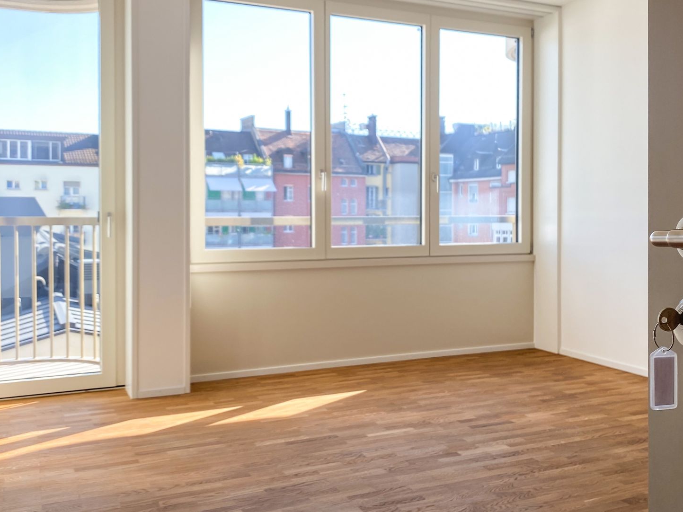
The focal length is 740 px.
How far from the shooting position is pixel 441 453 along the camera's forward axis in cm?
317

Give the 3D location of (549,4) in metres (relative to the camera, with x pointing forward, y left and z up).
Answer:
(5.22, -1.49, 1.80)

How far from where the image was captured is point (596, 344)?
5063mm

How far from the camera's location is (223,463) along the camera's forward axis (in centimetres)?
311

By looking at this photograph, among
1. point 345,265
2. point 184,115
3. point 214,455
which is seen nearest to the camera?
point 214,455

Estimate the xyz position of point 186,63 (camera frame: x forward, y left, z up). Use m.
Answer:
(4.24, 0.88, 1.09)

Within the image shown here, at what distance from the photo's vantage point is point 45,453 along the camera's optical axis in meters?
3.29

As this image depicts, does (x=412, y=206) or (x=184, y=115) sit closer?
(x=184, y=115)

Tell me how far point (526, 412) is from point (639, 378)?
1.17 meters

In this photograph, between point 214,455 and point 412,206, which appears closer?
point 214,455

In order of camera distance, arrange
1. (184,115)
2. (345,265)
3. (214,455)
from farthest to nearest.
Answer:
(345,265) > (184,115) > (214,455)

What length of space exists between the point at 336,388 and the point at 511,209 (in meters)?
2.14

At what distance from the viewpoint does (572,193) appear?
17.2 feet

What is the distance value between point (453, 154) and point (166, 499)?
349cm

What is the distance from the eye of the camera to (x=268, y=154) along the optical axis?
486 cm

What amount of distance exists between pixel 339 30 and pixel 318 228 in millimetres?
1354

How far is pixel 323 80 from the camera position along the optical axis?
16.3 feet

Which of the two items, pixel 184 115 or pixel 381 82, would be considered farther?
pixel 381 82

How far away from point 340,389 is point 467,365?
108 centimetres

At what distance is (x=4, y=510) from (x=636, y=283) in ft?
12.3

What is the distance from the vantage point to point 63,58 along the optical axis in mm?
4272

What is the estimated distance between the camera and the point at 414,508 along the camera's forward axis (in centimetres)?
257

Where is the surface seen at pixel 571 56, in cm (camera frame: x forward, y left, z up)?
(521, -164, 143)
